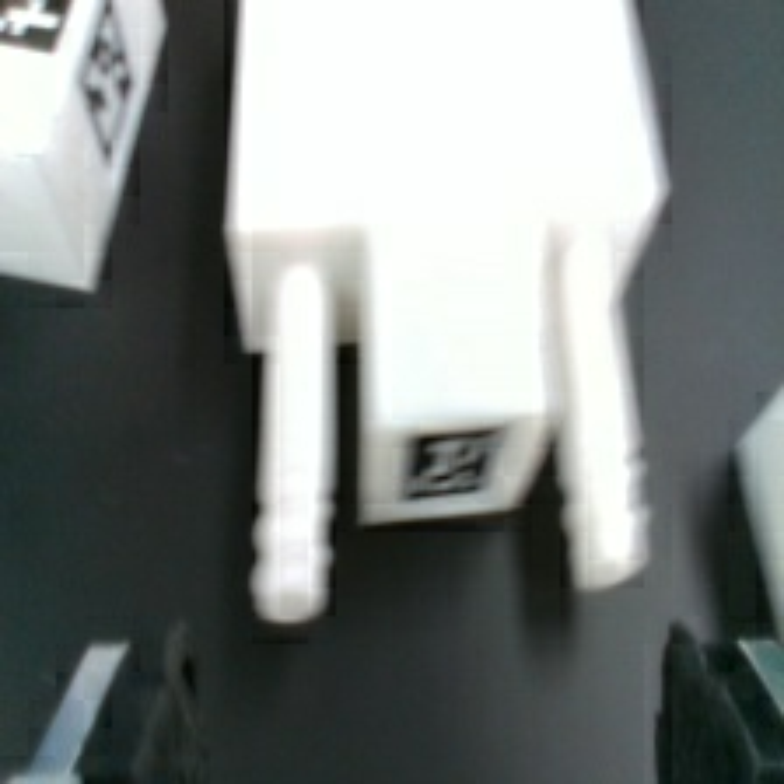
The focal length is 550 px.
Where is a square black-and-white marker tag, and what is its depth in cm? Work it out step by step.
Position in the image: (449, 467)
Endpoints: (407, 468), (491, 459)
Span in the image = sqrt((491 - 407)^2 + (468 - 459)^2) = 84 px
True span ≈ 1.9 cm
Depth = focal length * true span / span in the image = 550 * 1.9 / 84 = 12.4 cm
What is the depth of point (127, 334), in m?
0.150
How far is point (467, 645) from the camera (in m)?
0.132
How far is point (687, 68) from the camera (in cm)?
18.8
